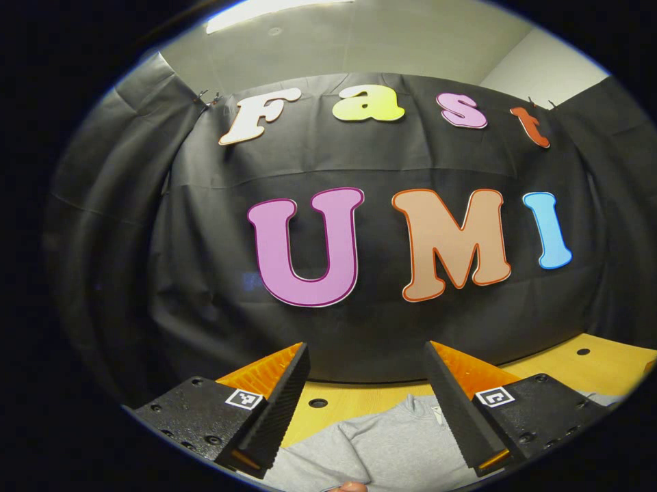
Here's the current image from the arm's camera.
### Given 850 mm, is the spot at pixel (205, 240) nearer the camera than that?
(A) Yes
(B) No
A

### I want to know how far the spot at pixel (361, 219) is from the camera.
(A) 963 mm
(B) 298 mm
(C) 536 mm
C

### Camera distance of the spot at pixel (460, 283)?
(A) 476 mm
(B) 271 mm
A

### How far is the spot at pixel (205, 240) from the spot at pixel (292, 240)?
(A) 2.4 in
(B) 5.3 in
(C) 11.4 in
C

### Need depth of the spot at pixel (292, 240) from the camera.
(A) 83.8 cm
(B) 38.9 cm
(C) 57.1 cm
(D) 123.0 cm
C

